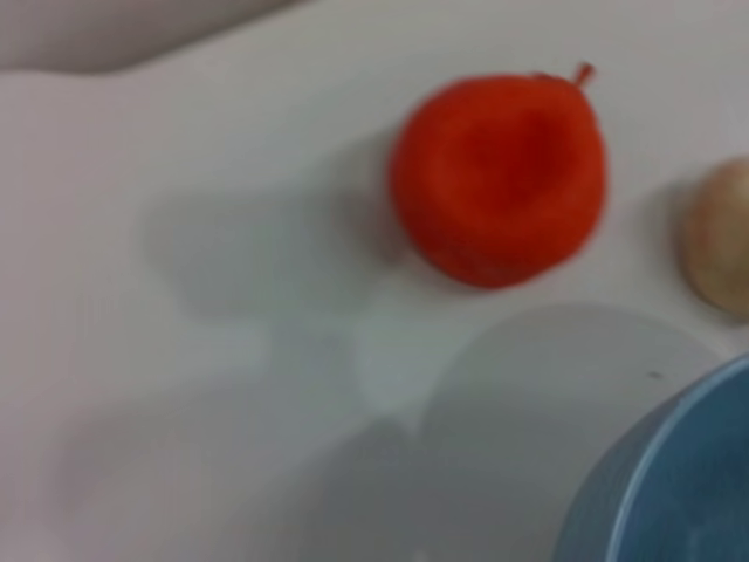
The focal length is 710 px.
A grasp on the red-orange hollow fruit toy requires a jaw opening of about 7.8 cm.
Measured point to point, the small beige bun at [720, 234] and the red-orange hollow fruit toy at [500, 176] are 9.4 cm apart.
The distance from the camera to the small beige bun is 27.8 cm.
